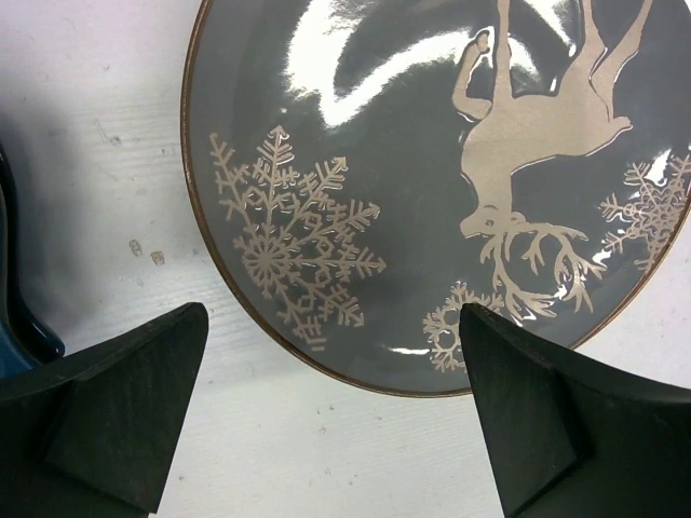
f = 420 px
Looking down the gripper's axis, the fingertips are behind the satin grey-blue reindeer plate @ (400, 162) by 5.6 cm.
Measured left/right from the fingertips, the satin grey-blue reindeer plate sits 2.6 cm right.
